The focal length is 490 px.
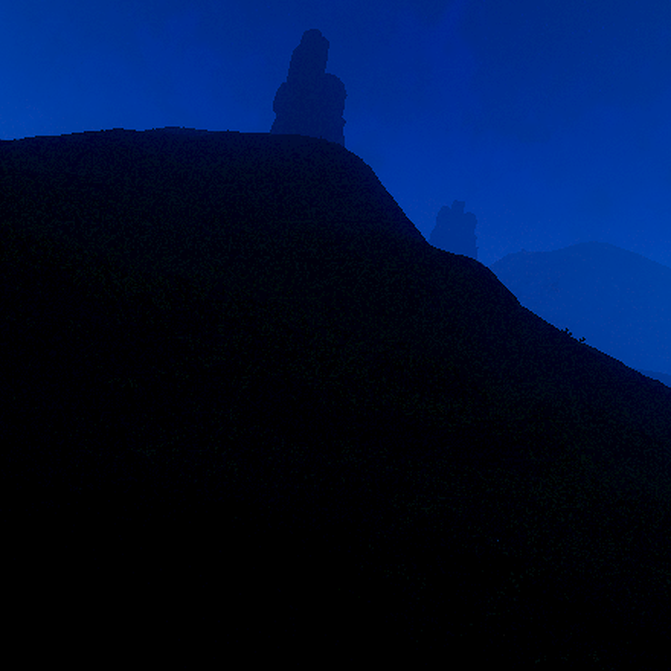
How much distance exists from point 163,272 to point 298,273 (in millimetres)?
6346

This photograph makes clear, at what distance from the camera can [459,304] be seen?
27.8 meters

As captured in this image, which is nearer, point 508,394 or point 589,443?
point 589,443

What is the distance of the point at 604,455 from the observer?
1937cm

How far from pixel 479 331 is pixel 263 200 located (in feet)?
53.0

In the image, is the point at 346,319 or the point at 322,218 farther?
the point at 322,218

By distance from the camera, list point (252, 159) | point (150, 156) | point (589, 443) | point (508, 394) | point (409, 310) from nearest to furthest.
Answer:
point (589, 443), point (508, 394), point (409, 310), point (150, 156), point (252, 159)

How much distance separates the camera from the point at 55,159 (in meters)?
30.3

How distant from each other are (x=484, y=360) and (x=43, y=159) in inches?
1172

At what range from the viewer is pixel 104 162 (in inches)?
1237

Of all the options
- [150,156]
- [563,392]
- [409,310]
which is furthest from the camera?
[150,156]

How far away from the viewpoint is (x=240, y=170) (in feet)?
116

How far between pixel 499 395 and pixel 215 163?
88.3 feet

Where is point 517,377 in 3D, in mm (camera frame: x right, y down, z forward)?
(10069, 2299, 28031)

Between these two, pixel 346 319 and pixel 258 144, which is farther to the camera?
pixel 258 144

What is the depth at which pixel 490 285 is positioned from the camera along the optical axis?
3111 cm

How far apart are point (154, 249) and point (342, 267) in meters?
9.12

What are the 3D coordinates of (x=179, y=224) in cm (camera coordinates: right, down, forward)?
(-864, -611, 2621)

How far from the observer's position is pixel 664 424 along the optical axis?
26444 mm

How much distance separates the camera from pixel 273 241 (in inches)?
1038

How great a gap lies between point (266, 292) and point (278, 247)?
17.4ft

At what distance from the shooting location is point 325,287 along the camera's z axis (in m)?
22.8

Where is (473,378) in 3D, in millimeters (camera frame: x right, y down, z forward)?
(5515, 1728, 20166)
